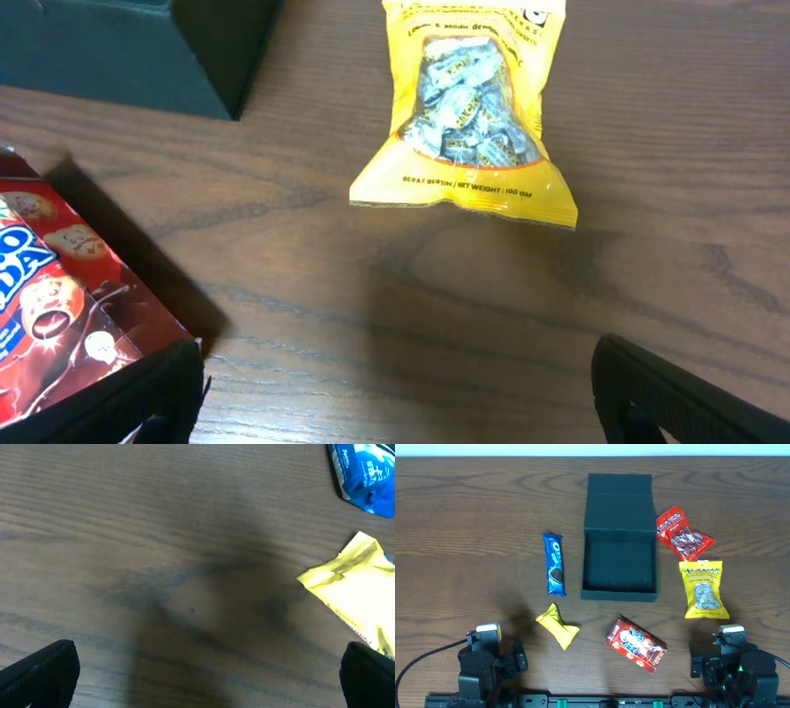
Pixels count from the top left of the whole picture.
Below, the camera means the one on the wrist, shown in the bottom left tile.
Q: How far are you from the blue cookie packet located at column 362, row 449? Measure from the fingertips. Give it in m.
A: It's 0.202 m.
